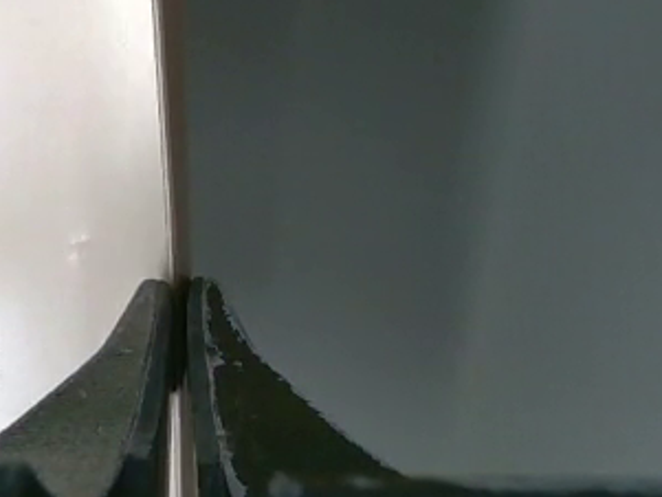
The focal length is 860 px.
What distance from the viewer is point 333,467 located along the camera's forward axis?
0.250 feet

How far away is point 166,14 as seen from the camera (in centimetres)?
13.5

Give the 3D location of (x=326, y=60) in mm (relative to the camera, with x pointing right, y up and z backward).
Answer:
(-2, 61, -279)

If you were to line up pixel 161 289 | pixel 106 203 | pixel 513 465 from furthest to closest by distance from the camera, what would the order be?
pixel 513 465 > pixel 106 203 > pixel 161 289

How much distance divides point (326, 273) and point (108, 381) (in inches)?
7.99

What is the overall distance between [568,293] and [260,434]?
204 mm

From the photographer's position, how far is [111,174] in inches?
5.94

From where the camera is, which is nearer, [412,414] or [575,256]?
[575,256]

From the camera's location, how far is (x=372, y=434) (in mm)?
305

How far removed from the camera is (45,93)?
0.149 metres

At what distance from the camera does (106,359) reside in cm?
10.2

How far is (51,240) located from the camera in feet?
0.517

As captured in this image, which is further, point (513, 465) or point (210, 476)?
point (513, 465)

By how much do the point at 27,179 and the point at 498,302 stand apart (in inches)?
6.61

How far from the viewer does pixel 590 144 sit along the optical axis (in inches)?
10.27

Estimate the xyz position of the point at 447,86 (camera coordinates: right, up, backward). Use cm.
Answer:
(3.5, 5.0, -27.0)

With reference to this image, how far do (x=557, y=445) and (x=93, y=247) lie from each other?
0.182 metres

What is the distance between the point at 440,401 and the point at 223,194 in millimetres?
101

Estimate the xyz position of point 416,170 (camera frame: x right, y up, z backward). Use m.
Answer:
(0.026, 0.025, -0.279)

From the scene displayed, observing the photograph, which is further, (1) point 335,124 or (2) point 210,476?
(1) point 335,124

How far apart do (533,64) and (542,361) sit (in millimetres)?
91

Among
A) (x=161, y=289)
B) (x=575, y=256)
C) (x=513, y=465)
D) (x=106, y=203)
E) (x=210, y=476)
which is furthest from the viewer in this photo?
(x=513, y=465)

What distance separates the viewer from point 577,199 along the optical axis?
0.871 feet
